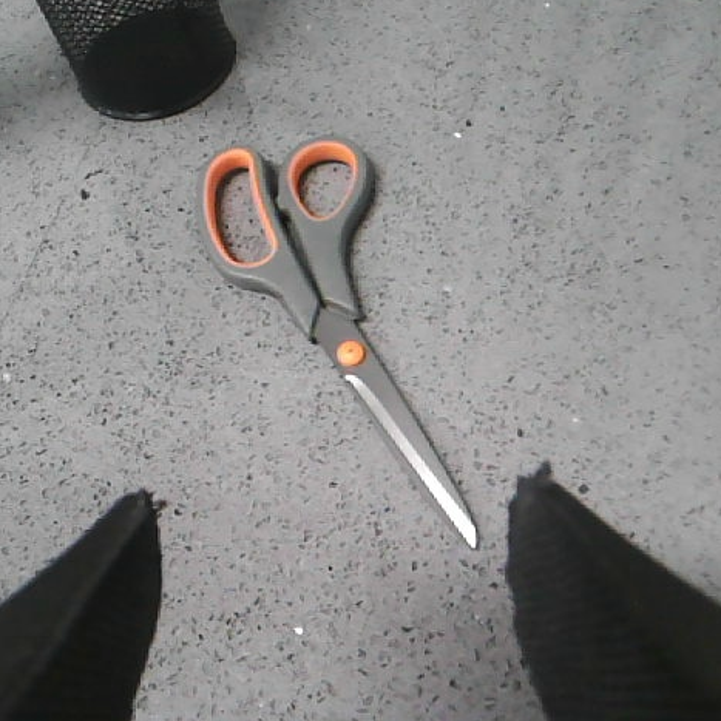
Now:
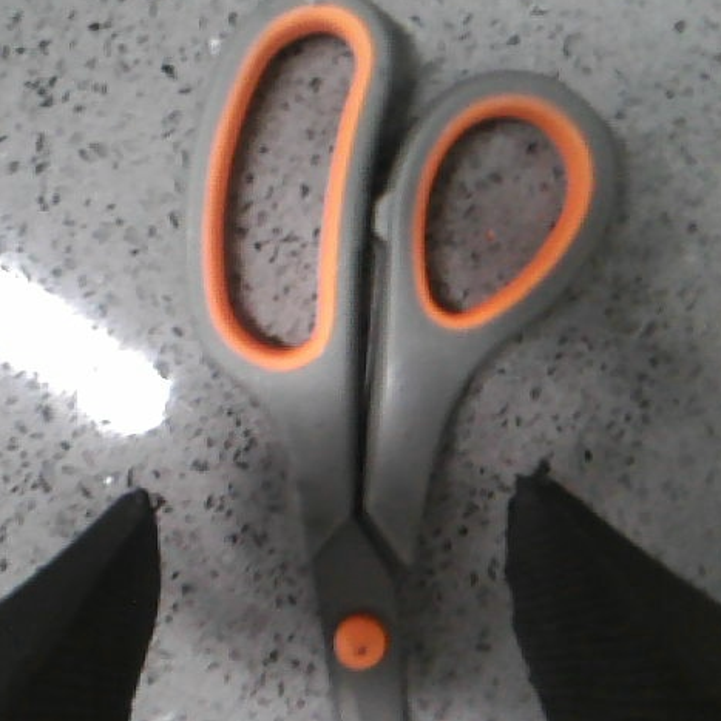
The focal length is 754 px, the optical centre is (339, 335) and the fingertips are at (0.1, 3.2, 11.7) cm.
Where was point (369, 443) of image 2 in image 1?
[312, 272]
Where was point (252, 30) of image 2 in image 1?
[205, 169]
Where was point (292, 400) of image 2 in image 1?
[271, 270]
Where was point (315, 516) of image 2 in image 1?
[303, 308]
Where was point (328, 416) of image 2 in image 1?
[288, 266]
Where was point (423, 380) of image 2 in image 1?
[322, 239]
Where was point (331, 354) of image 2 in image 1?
[281, 249]
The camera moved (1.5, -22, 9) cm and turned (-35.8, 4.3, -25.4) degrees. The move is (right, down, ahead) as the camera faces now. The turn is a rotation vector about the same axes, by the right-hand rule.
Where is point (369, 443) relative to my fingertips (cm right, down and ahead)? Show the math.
Match in image 1: (312, 272)
Lens distortion: small
With the camera's turn undone = (312, 272) rotated by (35.8, -4.3, 25.4) degrees = (406, -316)
Parallax in y = -316 - 443 = -759 px
Pixels from centre = -316 - 335 = -651 px
Depth = (focal length * move down - pixels from centre * move ahead) / parallax = (754 * (-22) - (-651) * 9) / (-759) = (-16588 - (-5859)) / (-759) = -10729 / (-759) = 14.1 cm
Right of the camera = (x - centre x) * depth / focal length = (369 - 339) * 14.1 / 754 = 0.6 cm
Down from the camera = (y - centre y) * depth / focal length = (443 - 335) * 14.1 / 754 = 2.0 cm
From the fingertips = (right, down, depth) - fingertips = (0.6, 2.0, 14.1) - (0.1, 3.2, 11.7) = (0.5, -1.2, 2.4) cm
Is that point where the fingertips would close? no
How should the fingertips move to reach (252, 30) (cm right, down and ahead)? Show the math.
Match in image 1: (205, 169)
Lens distortion: small
With the camera's turn undone = (205, 169) rotated by (35.8, -4.3, 25.4) degrees = (335, -593)
Parallax in y = -593 - 30 = -623 px
Pixels from centre = -593 - 335 = -928 px
Depth = (focal length * move down - pixels from centre * move ahead) / parallax = (754 * (-22) - (-928) * 9) / (-623) = (-16588 - (-8352)) / (-623) = -8236 / (-623) = 13.2 cm
Right of the camera = (x - centre x) * depth / focal length = (252 - 339) * 13.2 / 754 = -1.5 cm
Down from the camera = (y - centre y) * depth / focal length = (30 - 335) * 13.2 / 754 = -5.3 cm
From the fingertips = (right, down, depth) - fingertips = (-1.5, -5.3, 13.2) - (0.1, 3.2, 11.7) = (-1.6, -8.5, 1.5) cm
Is that point where the fingertips would close? no
